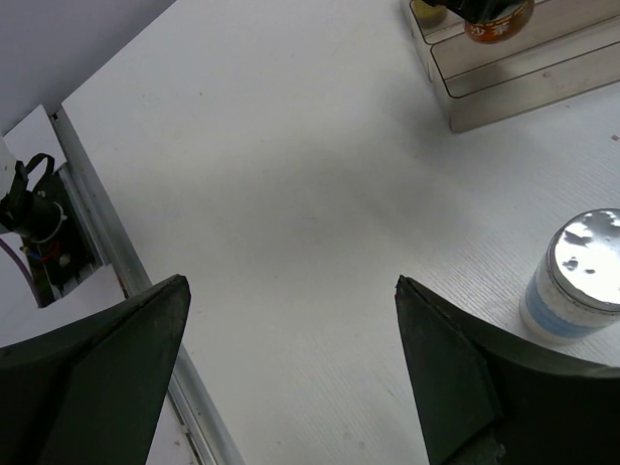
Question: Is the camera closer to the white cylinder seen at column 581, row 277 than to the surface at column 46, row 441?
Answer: no

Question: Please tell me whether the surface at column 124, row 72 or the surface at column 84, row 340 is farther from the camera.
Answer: The surface at column 124, row 72.

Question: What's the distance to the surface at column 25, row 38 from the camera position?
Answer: The surface at column 25, row 38 sits about 0.68 m away.

